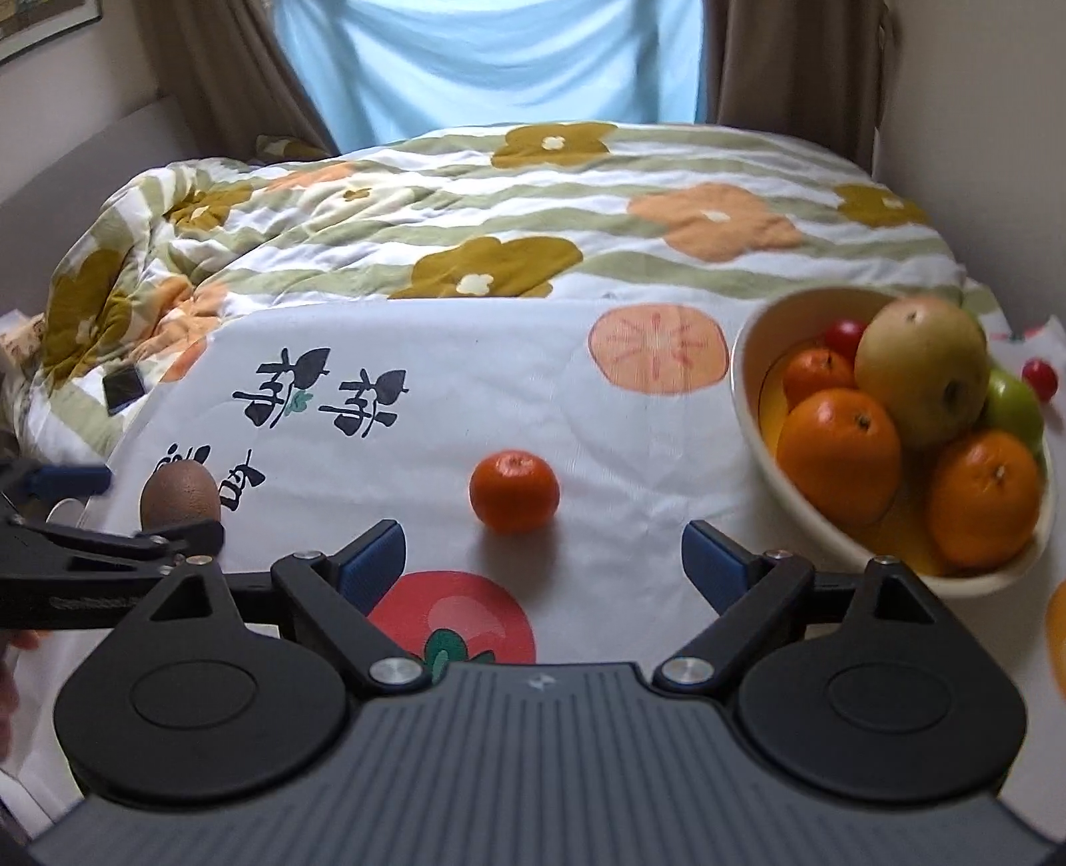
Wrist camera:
Question: After rotating the frame by 180°, which direction from the yellowish pear, right or left, would you look to find the small orange mandarin at <514, 491>?
Answer: Right.

Question: Numbering them 1 and 2 from the right in this photo, which gets number 1, the yellowish pear or the small orange mandarin at <514, 491>?
Answer: The yellowish pear.

